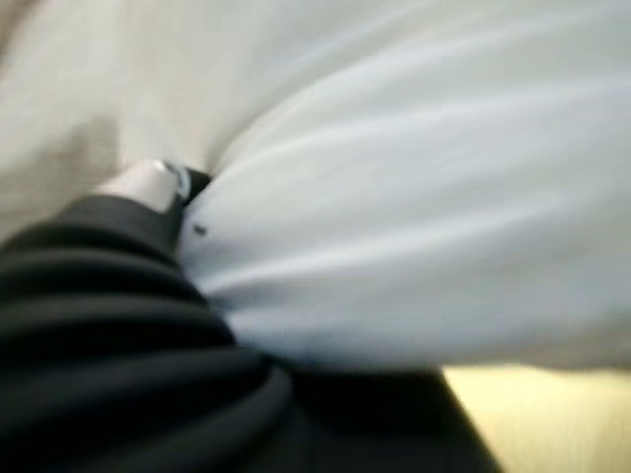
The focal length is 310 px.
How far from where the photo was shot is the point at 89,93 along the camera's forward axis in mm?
274

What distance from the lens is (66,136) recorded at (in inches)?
11.56

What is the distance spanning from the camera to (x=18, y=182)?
319 mm

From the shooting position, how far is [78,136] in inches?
11.59

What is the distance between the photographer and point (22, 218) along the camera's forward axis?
13.69 inches

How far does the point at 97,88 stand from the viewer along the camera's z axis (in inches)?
10.76

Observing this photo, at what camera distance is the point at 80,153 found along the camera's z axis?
0.305 m

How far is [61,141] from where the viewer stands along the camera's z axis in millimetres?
296

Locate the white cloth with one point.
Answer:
(414, 217)
